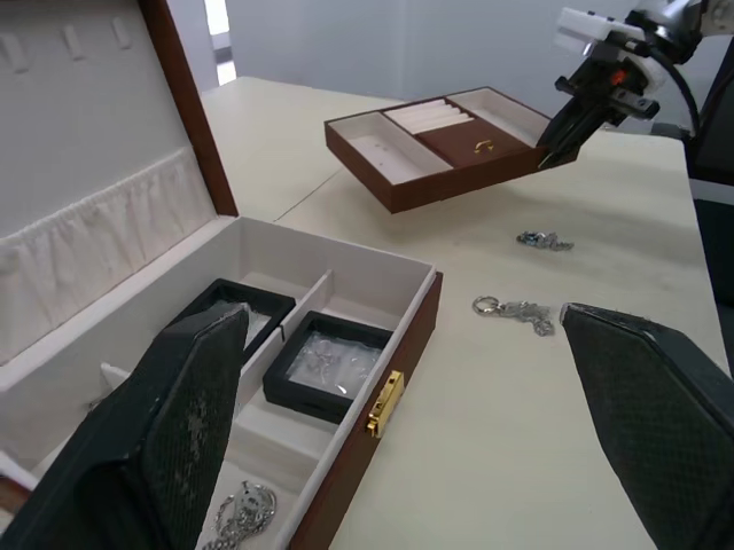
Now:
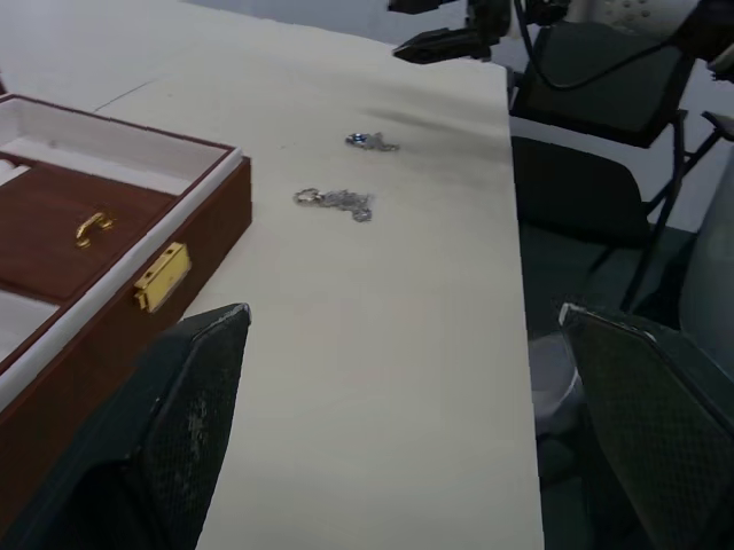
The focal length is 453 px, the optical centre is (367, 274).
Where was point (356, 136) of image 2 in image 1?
[527, 235]
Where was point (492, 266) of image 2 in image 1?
hidden
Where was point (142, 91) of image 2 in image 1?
[325, 188]
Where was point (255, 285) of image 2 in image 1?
[447, 403]
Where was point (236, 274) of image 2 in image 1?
[428, 389]
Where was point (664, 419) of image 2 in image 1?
on the gripper
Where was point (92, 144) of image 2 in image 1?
[302, 256]
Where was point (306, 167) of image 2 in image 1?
[481, 270]
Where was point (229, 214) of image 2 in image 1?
[424, 331]
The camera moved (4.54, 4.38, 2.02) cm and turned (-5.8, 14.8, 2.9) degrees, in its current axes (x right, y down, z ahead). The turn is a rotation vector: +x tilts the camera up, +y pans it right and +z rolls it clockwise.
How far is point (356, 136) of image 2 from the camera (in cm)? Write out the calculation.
In image 1: (527, 235)
Lens distortion: small
Corrected for the turn = (527, 235) rotated by (5.8, -14.8, -2.9) degrees = (402, 187)
Disparity in y = 187 - 136 = 51 px
Pixels from centre = 187 - 274 = -87 px
Depth = (focal length · move down - pixels from centre · move ahead) / disparity = (453 · 4.38 - (-87) · 2.02) / 51 = (1984.14 - (-175.74)) / 51 = 2159.88 / 51 = 42.4 cm
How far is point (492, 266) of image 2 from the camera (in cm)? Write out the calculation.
In image 1: hidden, so can't triangulate
Depth by eye ≈ 31.4 cm
